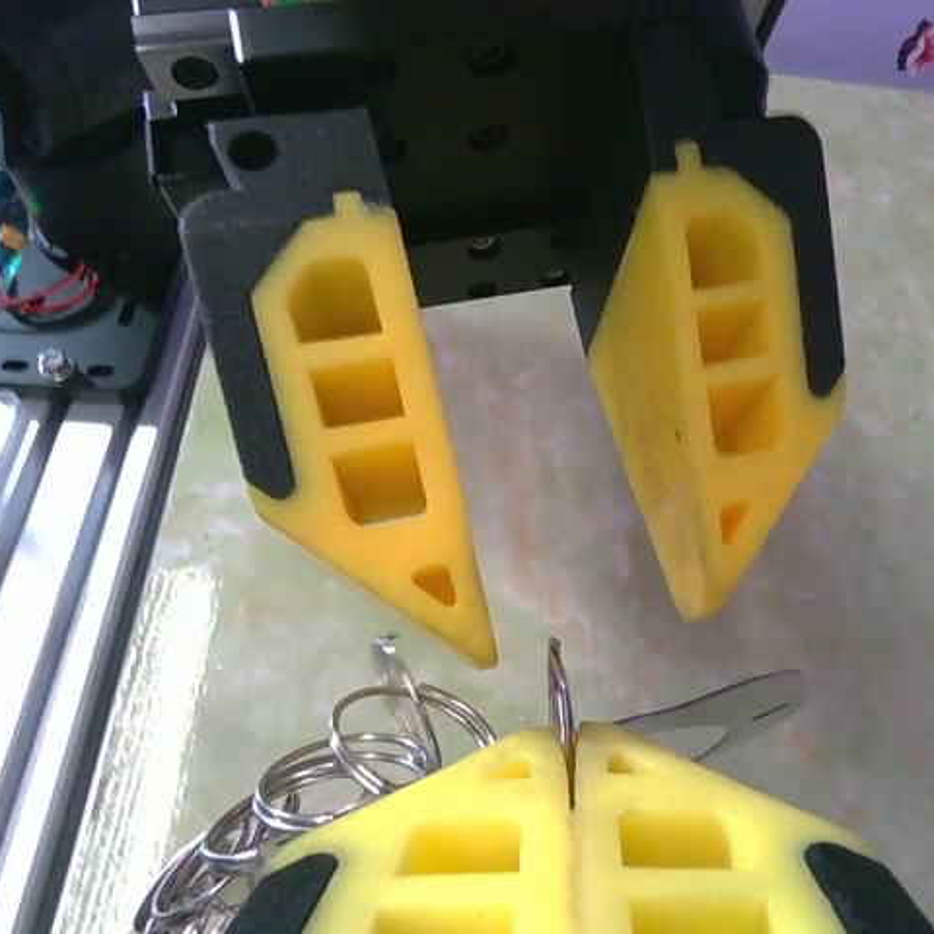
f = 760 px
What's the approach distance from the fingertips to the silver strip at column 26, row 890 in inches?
3.6

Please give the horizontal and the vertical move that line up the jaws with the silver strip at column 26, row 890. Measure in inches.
left: 6.7, down: 5.9

